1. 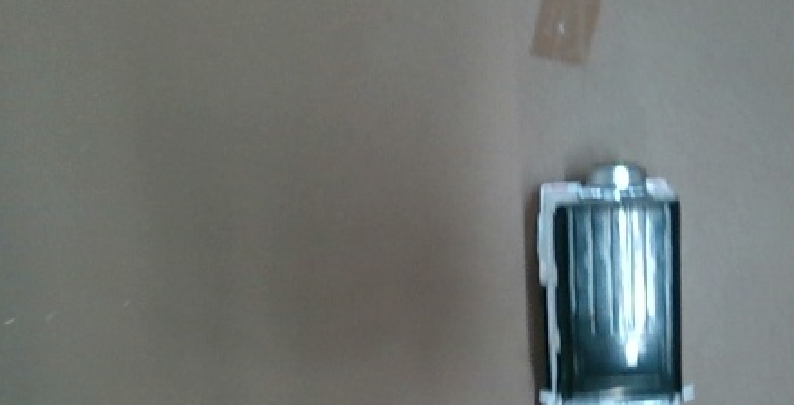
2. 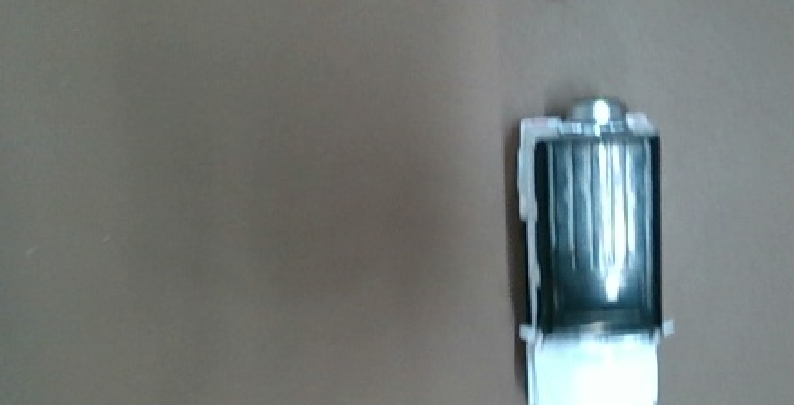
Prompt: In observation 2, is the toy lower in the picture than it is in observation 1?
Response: No

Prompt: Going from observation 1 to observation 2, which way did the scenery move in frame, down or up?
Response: Up

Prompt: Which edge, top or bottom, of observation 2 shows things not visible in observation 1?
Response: Bottom

